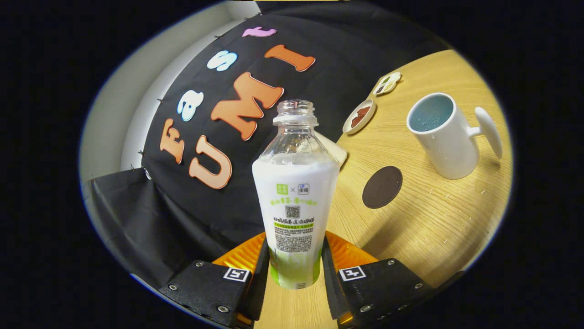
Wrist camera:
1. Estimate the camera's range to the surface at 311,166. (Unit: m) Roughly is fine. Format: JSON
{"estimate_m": 0.08}
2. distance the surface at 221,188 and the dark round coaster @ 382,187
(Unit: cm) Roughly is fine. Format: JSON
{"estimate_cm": 81}
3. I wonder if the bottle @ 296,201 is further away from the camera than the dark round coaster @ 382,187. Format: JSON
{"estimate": false}
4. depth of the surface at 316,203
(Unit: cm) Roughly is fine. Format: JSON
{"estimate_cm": 9}
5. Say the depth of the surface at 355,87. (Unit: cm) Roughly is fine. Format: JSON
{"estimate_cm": 64}
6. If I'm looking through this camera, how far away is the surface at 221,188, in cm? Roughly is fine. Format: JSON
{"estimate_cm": 79}
